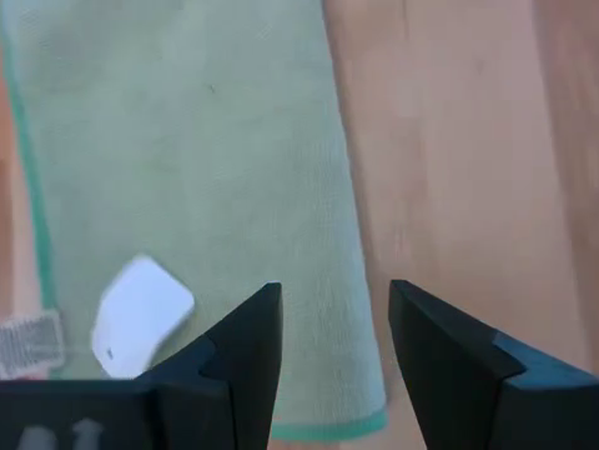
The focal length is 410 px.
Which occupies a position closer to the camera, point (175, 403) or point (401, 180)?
point (175, 403)

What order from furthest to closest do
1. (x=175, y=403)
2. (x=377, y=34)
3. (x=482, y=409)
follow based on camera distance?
(x=377, y=34), (x=482, y=409), (x=175, y=403)

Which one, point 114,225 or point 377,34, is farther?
point 114,225

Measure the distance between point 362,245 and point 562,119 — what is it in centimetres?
8.1

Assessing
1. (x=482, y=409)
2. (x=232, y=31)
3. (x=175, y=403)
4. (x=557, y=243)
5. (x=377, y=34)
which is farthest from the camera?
(x=232, y=31)

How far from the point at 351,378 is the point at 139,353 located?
8.9 centimetres

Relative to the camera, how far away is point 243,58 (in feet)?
0.59

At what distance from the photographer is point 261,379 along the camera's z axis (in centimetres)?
7.6

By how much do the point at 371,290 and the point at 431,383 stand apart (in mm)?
76

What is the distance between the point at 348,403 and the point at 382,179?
3.42 inches

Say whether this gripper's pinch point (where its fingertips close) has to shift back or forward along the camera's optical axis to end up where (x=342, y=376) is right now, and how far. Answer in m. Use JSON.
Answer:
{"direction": "forward", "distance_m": 0.046}

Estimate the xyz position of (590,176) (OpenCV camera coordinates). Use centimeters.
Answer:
(9.7, -1.6, 13.5)

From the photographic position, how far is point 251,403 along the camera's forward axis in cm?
6.9

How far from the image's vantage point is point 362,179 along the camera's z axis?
0.16 m

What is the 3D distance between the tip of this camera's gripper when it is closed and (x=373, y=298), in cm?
5.0

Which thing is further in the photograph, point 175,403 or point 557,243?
point 557,243

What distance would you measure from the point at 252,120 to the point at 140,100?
6.4cm

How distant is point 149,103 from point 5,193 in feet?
0.34

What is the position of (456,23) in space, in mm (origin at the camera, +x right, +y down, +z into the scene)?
(59, -76, 153)

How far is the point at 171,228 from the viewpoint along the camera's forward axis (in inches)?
7.34

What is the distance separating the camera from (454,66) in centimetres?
15.2

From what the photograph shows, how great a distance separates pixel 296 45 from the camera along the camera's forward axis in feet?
0.57

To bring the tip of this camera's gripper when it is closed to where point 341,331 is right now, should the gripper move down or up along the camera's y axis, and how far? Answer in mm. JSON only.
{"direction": "down", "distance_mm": 21}

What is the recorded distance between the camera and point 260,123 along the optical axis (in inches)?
6.93

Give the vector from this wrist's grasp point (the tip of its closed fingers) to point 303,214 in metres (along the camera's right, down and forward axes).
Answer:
(-0.007, -0.024, 0.057)

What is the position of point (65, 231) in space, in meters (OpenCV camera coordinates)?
(-0.122, 0.004, 0.208)

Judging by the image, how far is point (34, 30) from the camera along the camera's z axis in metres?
0.23
